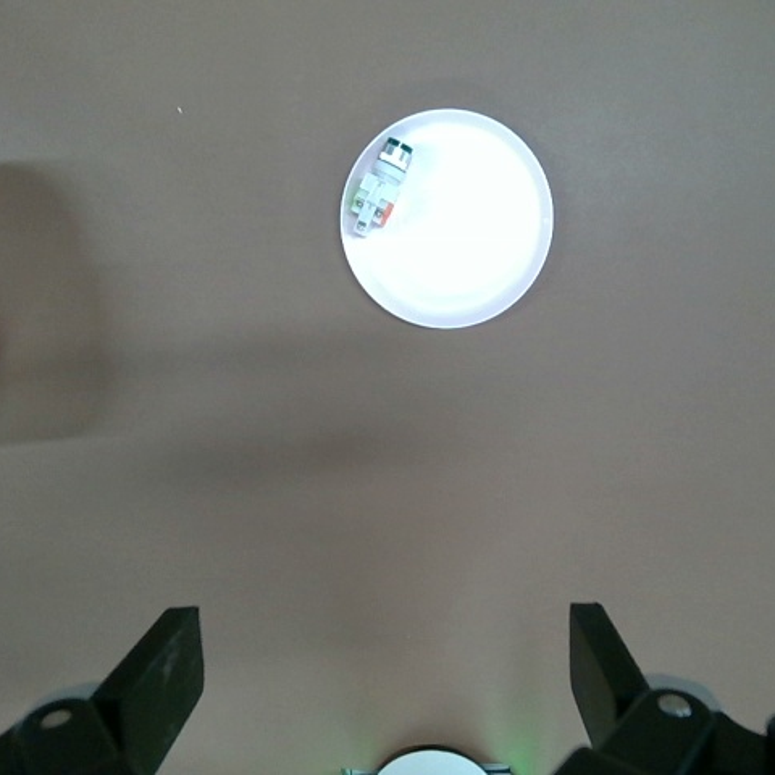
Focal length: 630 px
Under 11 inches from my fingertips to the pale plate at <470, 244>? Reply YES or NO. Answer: NO.
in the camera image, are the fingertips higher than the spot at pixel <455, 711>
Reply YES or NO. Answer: YES.
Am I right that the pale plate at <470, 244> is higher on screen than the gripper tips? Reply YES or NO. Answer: YES.
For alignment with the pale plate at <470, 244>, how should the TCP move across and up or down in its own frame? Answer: Right: 2.1 inches and up: 5.6 inches.
